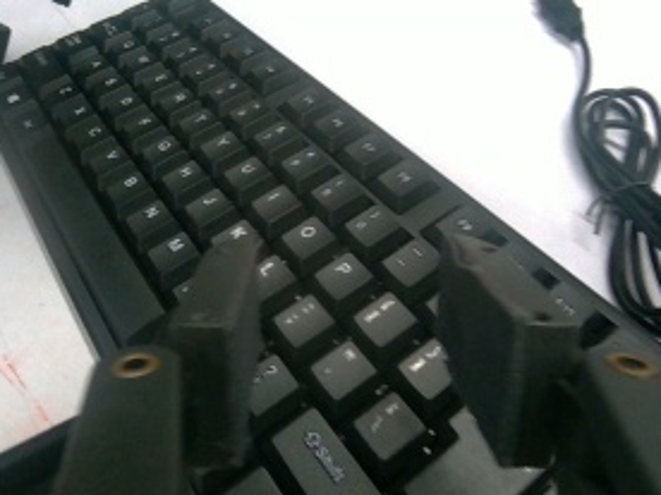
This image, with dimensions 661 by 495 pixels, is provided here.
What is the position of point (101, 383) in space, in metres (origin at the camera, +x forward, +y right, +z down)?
(0.065, -0.029, 0.018)

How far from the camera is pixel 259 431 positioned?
136mm

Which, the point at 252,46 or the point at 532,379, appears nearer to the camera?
the point at 532,379

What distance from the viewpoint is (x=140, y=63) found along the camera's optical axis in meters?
0.234

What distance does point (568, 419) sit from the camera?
0.233ft

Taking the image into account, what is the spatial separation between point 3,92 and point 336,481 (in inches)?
8.93

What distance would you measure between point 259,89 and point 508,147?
0.108 metres

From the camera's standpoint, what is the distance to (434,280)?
6.23 inches

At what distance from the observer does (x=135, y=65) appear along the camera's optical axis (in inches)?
9.20

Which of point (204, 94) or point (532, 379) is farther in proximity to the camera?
point (204, 94)

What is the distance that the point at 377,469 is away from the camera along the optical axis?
12.8 cm

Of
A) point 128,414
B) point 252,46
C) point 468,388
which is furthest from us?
point 252,46

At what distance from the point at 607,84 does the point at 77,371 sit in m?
0.253

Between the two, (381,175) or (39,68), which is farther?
(39,68)

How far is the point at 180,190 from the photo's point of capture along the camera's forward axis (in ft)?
0.606

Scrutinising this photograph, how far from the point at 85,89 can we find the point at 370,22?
152mm

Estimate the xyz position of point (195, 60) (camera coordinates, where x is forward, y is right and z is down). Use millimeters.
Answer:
(234, -62, -85)

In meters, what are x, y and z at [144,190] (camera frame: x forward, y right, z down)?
(0.187, -0.068, -0.021)

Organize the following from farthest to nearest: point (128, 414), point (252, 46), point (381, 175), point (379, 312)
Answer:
point (252, 46)
point (381, 175)
point (379, 312)
point (128, 414)

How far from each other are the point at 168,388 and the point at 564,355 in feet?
0.173

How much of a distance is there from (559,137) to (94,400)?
0.215m

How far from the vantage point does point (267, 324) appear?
154 mm

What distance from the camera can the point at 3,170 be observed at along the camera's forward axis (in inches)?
8.88
